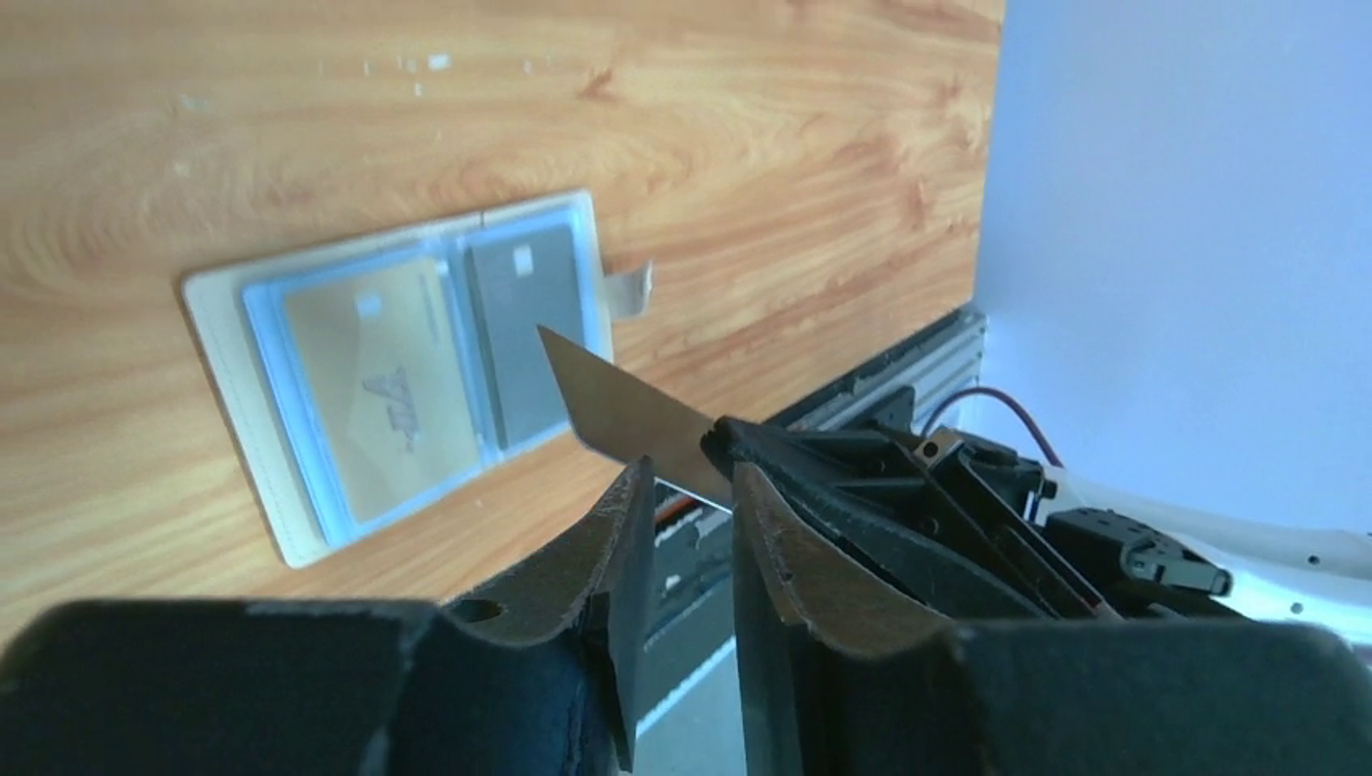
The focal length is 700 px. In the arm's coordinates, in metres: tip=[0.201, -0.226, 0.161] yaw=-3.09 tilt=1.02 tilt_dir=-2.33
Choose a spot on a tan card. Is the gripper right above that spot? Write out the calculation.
Tan card: pixel (369, 319)
Where the gripper would land: (369, 368)
Gap right in the image ≈ 0.002 m
Gap up in the image ≈ 0.017 m
Image right, in the arm's axes = (cos(yaw), sin(yaw)) = (cos(-3.09), sin(-3.09)) = (-0.999, -0.052)
Image up, in the arm's axes = (-sin(yaw), cos(yaw)) = (0.052, -0.999)
Move = gap right × image right + gap up × image up = 0.002 × (-0.999, -0.052) + 0.017 × (0.052, -0.999) = (-0.001, -0.017) m
New position = tip + move = (0.201, -0.226) + (-0.001, -0.017) = (0.200, -0.243) m
Distance to move = √((-0.001)² + (-0.017)²) = 0.017 m
Lined up (within 0.02 m)? 0.017 < 0.02, so yes
